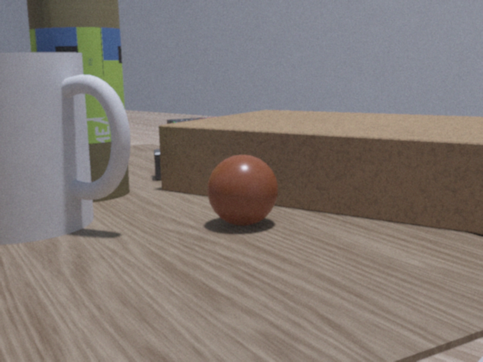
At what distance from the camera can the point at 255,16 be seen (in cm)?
340.0

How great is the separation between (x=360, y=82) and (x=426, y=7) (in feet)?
1.592

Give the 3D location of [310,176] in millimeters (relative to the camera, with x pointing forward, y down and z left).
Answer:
(363, -3, -42)

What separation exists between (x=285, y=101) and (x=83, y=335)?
10.630 ft

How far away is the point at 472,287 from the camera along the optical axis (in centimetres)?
23.9

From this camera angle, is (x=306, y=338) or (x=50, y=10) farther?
(x=50, y=10)

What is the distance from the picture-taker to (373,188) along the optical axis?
341 mm

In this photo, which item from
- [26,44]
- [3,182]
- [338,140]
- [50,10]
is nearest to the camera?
[3,182]

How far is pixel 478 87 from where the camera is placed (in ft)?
9.237

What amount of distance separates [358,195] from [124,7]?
151.24 inches

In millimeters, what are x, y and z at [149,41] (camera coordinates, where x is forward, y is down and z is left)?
(3856, -905, 598)

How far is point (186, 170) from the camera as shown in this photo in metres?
0.419

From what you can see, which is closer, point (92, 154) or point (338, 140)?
point (338, 140)

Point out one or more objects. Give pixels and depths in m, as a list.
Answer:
- ball (242, 190): 0.316 m

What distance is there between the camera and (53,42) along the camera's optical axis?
0.381 metres

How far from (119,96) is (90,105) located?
2.5 cm

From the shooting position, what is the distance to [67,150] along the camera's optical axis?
0.324m

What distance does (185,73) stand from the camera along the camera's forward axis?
3.743 meters
